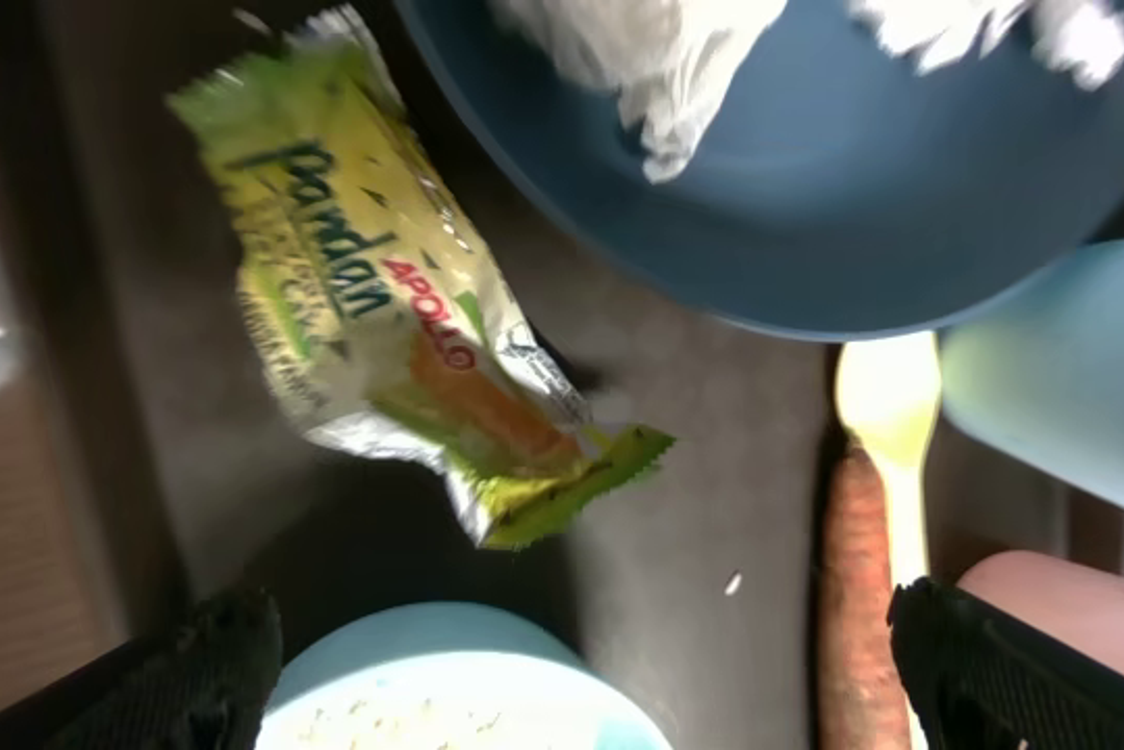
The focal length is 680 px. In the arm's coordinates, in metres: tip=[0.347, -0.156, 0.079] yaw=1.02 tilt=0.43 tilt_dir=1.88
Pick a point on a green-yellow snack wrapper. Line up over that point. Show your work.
Green-yellow snack wrapper: at (413, 376)
Where the gripper would land: (520, 523)
Offset right in the image: about -0.018 m
Offset up in the image: about 0.025 m
Image right, in the arm's axes = (cos(yaw), sin(yaw)) = (cos(1.02), sin(1.02)) = (0.523, 0.852)
Image up, in the arm's axes = (-sin(yaw), cos(yaw)) = (-0.852, 0.523)
Move = offset right * image right + offset up * image up = -0.018 * (0.523, 0.852) + 0.025 * (-0.852, 0.523) = (-0.031, -0.002) m
Goal = tip + move = (0.347, -0.156) + (-0.031, -0.002) = (0.316, -0.158) m
Distance to move = sqrt((-0.031)^2 + (-0.002)^2) = 0.031 m
Lined up already (within 0.02 m)? 0.031 >= 0.02, so no
